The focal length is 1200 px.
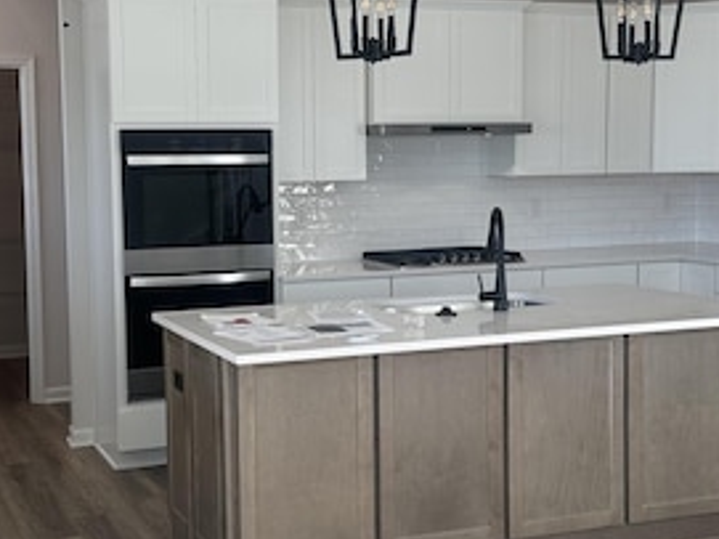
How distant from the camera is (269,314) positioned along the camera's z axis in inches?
179

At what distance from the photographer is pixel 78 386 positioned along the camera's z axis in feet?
20.9

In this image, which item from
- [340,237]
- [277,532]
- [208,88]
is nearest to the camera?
[277,532]

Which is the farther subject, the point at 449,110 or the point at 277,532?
the point at 449,110

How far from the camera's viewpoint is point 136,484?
5.58 meters

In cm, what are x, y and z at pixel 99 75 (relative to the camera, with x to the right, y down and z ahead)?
(-126, -94, 577)

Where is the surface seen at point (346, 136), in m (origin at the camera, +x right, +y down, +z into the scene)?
(-0.07, -0.70, 6.30)

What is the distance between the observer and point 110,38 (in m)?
5.50

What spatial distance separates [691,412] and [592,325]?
23.9 inches

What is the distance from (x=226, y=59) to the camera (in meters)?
5.73

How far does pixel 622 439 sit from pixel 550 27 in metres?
3.00

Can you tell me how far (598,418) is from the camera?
4.48m

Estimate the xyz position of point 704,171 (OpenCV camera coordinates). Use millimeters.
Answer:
(1988, -568, 7026)

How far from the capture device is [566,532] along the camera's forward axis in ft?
14.7

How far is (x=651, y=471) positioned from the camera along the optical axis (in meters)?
4.59

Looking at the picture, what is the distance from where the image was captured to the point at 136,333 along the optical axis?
5.71 metres

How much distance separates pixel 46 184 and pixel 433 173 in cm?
240

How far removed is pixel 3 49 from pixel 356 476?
4.28 m

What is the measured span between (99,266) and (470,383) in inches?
95.8

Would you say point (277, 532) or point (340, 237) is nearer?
point (277, 532)

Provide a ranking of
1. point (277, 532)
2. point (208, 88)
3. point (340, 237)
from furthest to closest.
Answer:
1. point (340, 237)
2. point (208, 88)
3. point (277, 532)

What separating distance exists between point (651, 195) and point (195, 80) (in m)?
3.25
